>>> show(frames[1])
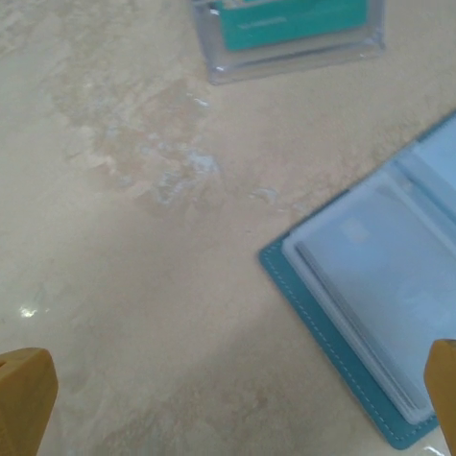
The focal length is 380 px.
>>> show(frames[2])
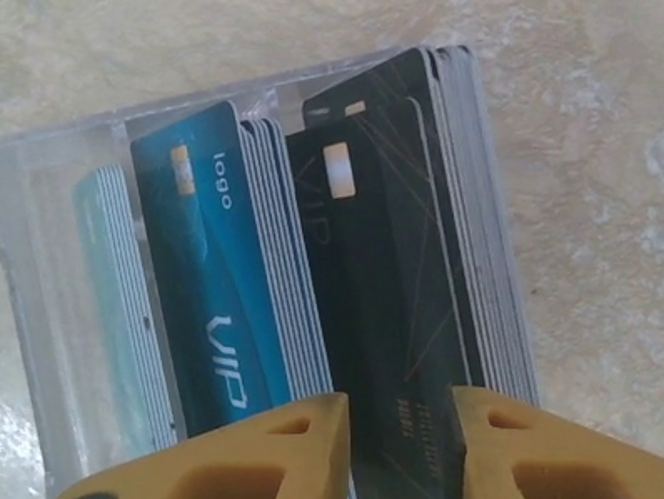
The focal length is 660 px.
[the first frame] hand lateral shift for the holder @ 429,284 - Right: 89 millimeters
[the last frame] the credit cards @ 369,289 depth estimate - 128 millimeters
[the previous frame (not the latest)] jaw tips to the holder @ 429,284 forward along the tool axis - 72 millimeters
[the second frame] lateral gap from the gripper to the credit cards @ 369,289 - Left: 6 millimeters
